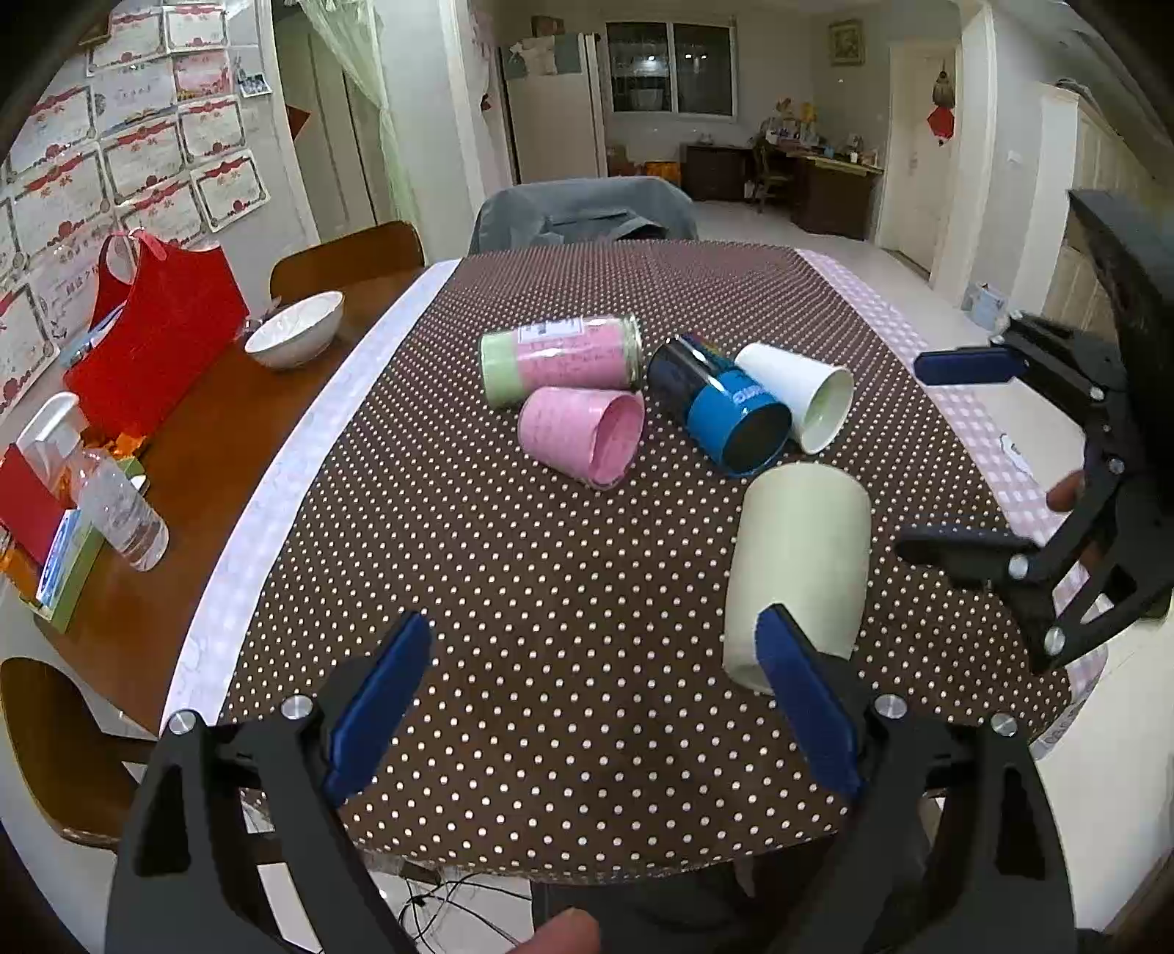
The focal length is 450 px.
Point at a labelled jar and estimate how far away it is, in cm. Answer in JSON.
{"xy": [562, 356], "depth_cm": 34.9}
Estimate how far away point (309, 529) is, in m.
0.315
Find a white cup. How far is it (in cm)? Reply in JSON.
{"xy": [804, 392], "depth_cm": 29.0}
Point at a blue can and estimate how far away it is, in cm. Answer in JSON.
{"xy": [734, 418], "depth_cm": 27.9}
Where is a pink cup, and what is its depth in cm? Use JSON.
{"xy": [584, 433], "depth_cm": 28.6}
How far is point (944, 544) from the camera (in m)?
0.111
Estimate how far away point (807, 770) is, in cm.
17.7
